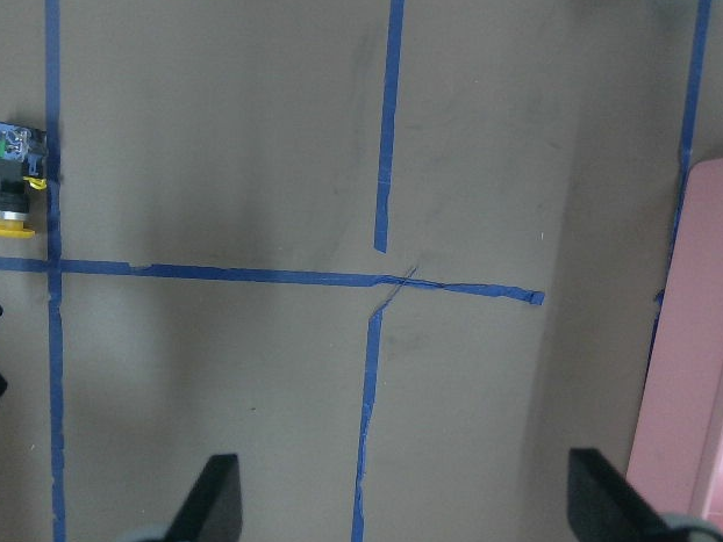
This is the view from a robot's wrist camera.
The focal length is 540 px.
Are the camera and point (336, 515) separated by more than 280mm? Yes.
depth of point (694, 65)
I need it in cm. Around 41.4cm.
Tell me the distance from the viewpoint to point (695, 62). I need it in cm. Around 41.4cm.
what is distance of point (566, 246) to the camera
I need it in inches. Around 16.9in.
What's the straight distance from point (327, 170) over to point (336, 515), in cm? Around 28.6cm.
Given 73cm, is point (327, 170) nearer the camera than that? Yes.
